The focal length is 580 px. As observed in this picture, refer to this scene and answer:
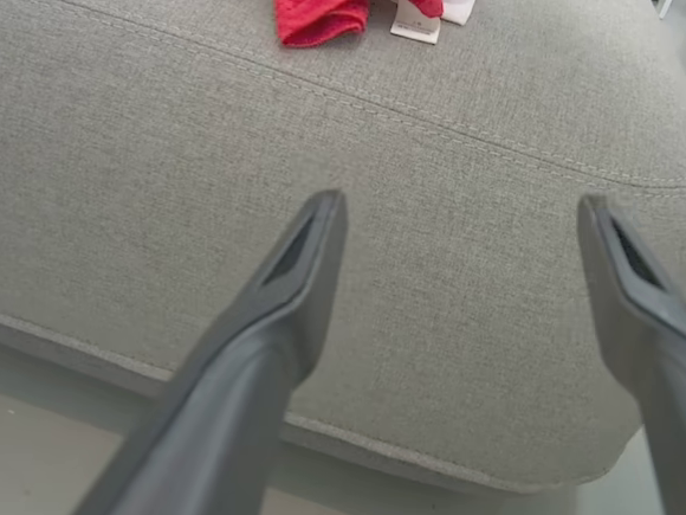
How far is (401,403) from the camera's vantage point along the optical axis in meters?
0.34

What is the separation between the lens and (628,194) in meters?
0.27

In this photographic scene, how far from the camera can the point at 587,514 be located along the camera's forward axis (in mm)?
491

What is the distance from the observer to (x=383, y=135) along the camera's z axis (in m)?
0.27

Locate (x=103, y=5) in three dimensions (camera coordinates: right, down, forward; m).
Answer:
(-0.119, -0.126, 0.298)

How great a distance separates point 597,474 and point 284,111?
0.973 feet

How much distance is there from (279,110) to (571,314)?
175mm

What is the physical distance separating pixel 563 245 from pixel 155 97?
0.690ft

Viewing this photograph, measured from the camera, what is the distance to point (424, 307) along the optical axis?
29.7 centimetres

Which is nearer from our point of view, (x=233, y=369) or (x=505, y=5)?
(x=233, y=369)

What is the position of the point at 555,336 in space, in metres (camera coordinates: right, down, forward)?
(0.108, 0.041, 0.289)

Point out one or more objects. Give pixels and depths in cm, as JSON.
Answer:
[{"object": "label", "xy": [414, 23], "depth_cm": 29.6}]

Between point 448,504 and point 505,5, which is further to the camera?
point 448,504

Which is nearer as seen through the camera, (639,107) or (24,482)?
(639,107)

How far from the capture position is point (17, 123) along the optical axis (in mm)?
316

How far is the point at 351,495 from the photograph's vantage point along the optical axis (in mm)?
485

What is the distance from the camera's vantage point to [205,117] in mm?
288

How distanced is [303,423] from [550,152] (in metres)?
0.23
